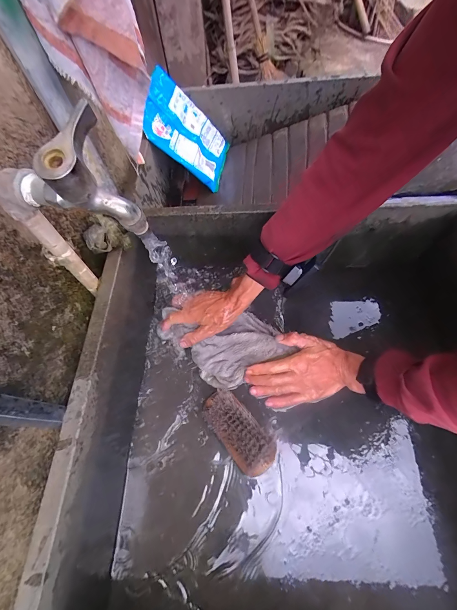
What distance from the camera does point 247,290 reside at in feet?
1.381

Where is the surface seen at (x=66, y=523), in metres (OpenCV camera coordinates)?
(-0.166, 0.225, 0.277)

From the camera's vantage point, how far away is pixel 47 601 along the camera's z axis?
24.8 cm

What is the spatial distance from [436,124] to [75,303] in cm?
45.2

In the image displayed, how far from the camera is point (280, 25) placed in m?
1.503

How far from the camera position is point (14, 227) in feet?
0.880

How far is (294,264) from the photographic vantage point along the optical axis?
0.384 metres

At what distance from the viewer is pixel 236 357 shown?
464mm

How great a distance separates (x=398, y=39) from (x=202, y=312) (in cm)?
37.2

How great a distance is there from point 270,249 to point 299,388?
222 mm

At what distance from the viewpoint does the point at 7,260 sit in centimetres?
26.3

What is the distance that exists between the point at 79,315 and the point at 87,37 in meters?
0.319

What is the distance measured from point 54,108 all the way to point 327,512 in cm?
62.1

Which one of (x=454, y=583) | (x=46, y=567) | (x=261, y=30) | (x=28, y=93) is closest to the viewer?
(x=46, y=567)

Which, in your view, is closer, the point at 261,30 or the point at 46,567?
the point at 46,567

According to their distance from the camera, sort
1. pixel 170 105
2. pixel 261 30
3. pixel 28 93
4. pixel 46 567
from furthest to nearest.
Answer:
pixel 261 30 > pixel 170 105 > pixel 28 93 > pixel 46 567

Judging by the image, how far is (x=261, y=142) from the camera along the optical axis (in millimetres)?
632

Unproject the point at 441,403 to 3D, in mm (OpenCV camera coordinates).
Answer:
(221, 102, 279)

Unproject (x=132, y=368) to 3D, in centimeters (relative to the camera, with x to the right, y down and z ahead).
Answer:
(-16.9, 11.1, 47.4)

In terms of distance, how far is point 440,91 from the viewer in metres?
0.236

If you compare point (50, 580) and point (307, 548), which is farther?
point (307, 548)

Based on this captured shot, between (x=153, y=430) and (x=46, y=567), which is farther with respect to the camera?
(x=153, y=430)

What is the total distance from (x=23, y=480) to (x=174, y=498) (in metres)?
0.207
